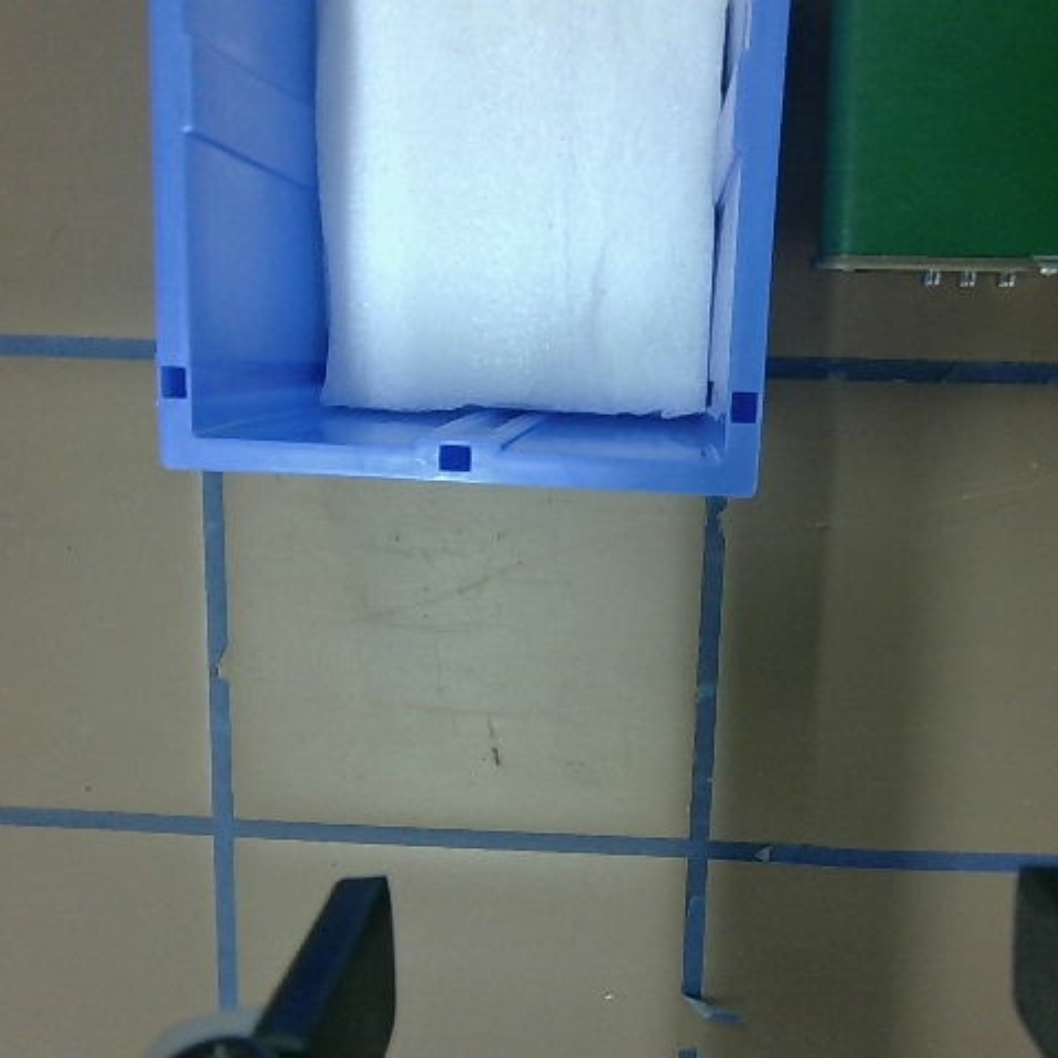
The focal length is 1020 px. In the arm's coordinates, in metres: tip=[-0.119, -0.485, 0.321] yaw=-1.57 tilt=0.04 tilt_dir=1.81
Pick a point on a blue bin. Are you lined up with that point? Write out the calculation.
Blue bin: pixel (457, 455)
Going straight down, the gripper lands at: (678, 568)
Offset right in the picture ≈ -0.073 m
Offset up in the picture ≈ 0.062 m
Picture right, in the arm's axes = (cos(yaw), sin(yaw)) = (cos(-1.57), sin(-1.57)) = (0.001, -1.000)
Picture up, in the arm's axes = (-sin(yaw), cos(yaw)) = (1.000, 0.001)
Move = offset right × picture right + offset up × picture up = -0.073 × (0.001, -1.000) + 0.062 × (1.000, 0.001) = (0.062, 0.073) m
Goal = tip + move = (-0.119, -0.485) + (0.062, 0.073) = (-0.057, -0.412) m
Distance to move = √(0.062² + 0.073²) = 0.096 m
Lined up (within 0.02 m)? 0.096 ≥ 0.02, so no
